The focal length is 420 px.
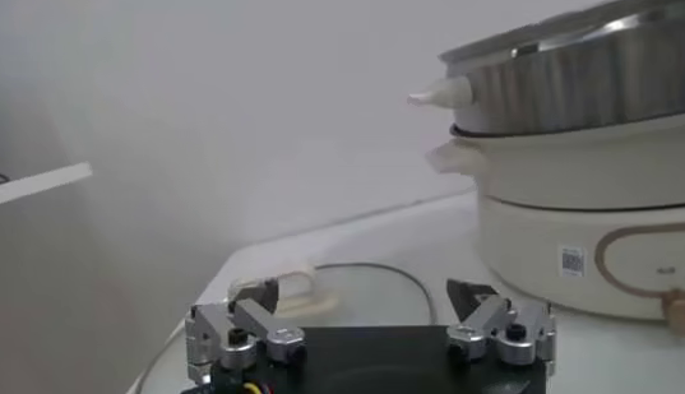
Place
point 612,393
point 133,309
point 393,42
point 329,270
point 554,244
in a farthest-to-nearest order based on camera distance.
point 133,309
point 393,42
point 329,270
point 554,244
point 612,393

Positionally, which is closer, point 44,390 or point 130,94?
point 130,94

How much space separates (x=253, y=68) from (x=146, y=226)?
339 mm

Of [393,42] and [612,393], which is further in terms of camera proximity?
[393,42]

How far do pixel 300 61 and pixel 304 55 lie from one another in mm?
12

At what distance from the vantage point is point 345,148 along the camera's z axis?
0.696 m

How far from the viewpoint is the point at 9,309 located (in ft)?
2.609

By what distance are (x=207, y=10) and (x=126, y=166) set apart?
294 mm

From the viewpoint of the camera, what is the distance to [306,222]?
0.732 m

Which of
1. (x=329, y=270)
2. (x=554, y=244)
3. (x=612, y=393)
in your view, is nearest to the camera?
(x=612, y=393)

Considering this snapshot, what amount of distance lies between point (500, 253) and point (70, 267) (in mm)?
759

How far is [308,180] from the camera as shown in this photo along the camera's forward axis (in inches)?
28.04

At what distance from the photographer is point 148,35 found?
0.656 m

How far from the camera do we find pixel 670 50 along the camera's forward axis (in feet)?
0.758

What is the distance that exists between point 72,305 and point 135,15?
54.3 centimetres

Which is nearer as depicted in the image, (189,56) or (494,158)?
(494,158)

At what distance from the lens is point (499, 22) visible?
2.086 ft

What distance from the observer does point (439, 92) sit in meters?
0.345

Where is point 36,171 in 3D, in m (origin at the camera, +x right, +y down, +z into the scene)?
(-0.533, -0.044, 0.721)

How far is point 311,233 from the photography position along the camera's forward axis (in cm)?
70.7

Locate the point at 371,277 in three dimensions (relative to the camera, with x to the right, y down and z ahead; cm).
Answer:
(3.4, 9.3, 49.2)

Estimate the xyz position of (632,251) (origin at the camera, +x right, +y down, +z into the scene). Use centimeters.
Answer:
(19.0, 3.6, 27.3)

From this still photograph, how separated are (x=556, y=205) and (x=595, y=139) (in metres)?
0.057
